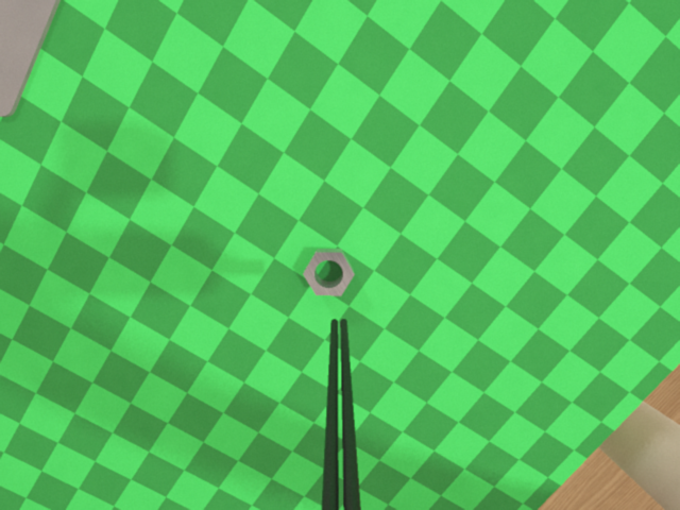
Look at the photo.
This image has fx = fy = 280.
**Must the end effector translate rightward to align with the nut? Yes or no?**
No.

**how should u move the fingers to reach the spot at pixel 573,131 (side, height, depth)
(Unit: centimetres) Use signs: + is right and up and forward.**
+16.9, +10.1, +10.2

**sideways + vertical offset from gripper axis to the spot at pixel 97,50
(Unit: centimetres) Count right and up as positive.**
-16.2, +15.2

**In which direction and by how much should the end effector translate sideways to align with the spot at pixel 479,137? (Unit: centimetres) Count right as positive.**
+10.2

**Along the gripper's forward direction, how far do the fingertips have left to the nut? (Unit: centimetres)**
8.4

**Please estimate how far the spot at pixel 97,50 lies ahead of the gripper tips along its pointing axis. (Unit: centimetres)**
10.3

